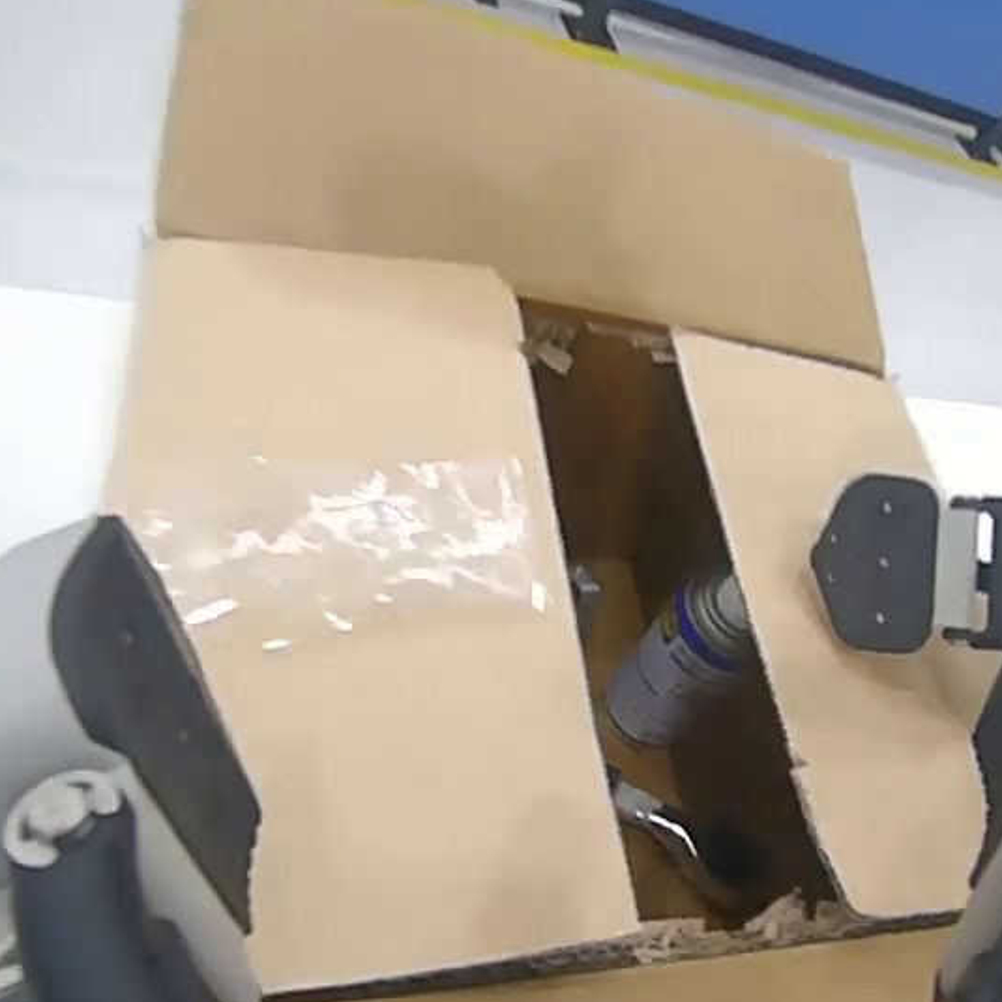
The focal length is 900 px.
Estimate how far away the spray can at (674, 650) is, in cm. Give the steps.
Real size ≈ 3.8 cm
Edge pixels: (651, 624), (712, 692)
Size in the image = √((712 − 651)² + (692 − 624)²) = 91 px
Distance from the camera = focal length × real size ÷ size in the image = 900 × 3.8 ÷ 91 = 37.6 cm
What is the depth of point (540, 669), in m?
0.247
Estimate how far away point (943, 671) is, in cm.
29.3
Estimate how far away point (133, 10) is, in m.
1.720
